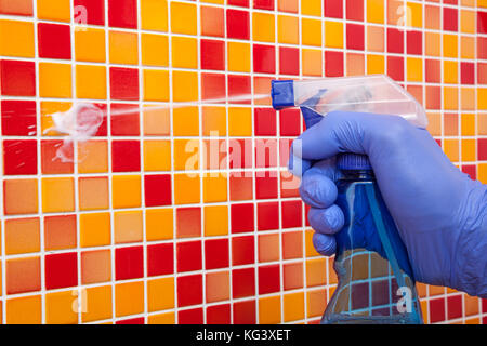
1. i need the depth for the cleaning detergent bottle @ (363, 204)
It's about 18.0 inches away.
2. Find the depth of the yellow tile @ (62, 307).
I'd estimate 18.2 inches.
3. How about the red tile @ (61, 270), does it exceed 0.4 inches across? True or false?
true
4. Teleop here, how wide is the yellow tile @ (62, 307) so I can set the jaws?
That'd be about 1.1 inches.
5. I want to know how far the cleaning detergent bottle @ (363, 204) is from the yellow tile @ (62, 307).
That's roughly 8.6 inches.
